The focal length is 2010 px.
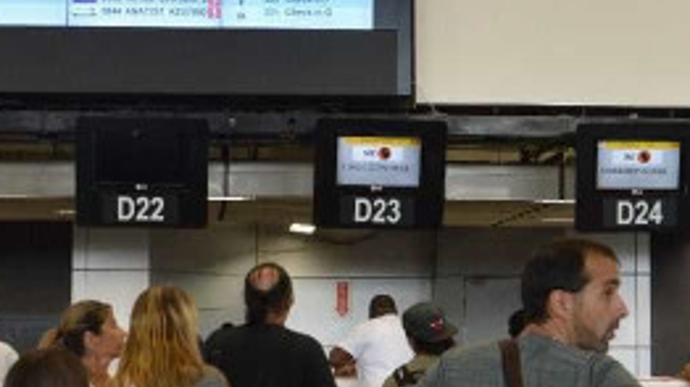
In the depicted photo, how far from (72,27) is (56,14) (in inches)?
4.0

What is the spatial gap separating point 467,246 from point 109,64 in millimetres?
6853

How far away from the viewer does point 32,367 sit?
166 inches

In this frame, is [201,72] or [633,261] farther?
[633,261]

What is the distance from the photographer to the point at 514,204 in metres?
13.6

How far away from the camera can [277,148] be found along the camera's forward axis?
13.2 m

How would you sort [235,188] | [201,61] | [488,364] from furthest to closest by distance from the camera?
[235,188] → [201,61] → [488,364]

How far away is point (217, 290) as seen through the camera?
52.5ft

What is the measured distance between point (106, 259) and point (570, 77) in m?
5.45

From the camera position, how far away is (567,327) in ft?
12.9

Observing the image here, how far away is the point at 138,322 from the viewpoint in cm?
595

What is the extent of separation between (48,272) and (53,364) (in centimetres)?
1126

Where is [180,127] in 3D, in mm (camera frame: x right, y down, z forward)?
(-823, -329, 10034)

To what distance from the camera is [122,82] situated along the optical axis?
9.76m

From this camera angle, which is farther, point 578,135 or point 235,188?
point 235,188

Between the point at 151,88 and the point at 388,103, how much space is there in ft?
4.15

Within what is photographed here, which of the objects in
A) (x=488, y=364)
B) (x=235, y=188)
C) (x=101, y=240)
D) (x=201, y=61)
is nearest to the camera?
(x=488, y=364)

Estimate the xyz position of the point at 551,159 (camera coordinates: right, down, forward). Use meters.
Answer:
(1.32, -0.22, 12.90)

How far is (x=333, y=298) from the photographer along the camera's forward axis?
16.2 meters

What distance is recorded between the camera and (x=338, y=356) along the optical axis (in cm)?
1240

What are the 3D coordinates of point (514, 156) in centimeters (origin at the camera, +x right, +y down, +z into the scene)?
(115, -25, 1370)

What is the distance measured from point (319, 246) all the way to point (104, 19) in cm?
673

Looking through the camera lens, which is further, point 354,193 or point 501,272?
point 501,272
